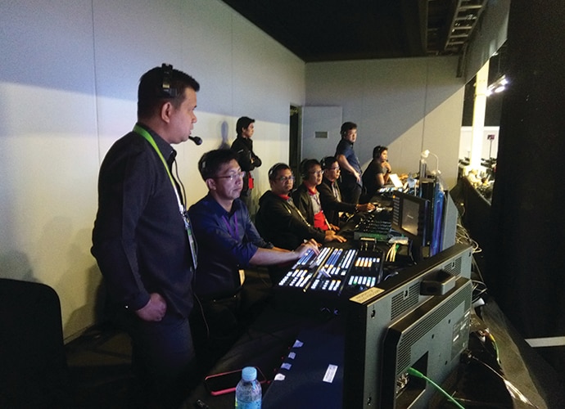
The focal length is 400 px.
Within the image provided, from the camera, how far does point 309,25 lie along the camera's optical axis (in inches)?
199

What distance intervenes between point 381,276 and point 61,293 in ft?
6.30

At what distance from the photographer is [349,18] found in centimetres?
469

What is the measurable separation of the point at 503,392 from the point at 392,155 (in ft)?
21.1

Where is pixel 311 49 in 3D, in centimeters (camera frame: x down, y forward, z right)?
(-250, 645, 47)

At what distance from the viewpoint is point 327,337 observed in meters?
1.20

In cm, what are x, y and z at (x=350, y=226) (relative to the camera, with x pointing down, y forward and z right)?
(16, 293, 49)

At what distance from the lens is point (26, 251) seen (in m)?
2.16

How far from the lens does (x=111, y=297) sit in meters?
1.19

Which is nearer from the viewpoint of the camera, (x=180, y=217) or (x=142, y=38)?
(x=180, y=217)

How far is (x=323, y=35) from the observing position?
5543 millimetres

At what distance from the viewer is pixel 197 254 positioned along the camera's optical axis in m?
1.66

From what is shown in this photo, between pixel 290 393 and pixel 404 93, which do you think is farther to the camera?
pixel 404 93

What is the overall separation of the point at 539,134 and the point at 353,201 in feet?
10.6

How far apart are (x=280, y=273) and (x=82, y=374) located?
117 cm

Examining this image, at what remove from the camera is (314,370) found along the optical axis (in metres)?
1.03

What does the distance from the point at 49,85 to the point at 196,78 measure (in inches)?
66.5

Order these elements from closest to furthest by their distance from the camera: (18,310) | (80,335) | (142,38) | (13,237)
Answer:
1. (18,310)
2. (13,237)
3. (80,335)
4. (142,38)

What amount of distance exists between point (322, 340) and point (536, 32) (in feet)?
4.08

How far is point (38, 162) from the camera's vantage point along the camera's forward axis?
2.20 m

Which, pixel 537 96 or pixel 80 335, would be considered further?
pixel 80 335

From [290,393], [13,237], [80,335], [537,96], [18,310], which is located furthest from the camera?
[80,335]

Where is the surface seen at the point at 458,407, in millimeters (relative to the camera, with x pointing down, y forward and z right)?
(416, 818, 359)
